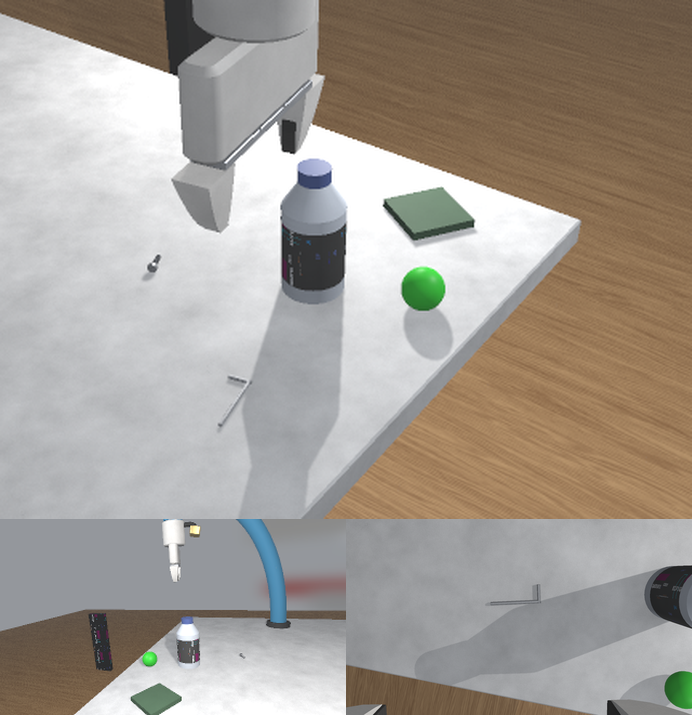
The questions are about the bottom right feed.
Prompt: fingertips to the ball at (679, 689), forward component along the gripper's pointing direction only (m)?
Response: 0.177 m.

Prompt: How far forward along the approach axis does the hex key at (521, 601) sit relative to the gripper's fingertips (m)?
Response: 0.209 m.

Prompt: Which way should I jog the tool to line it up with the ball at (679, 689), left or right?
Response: Right.

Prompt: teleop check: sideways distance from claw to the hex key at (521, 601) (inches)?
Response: Right by 0.5 in.

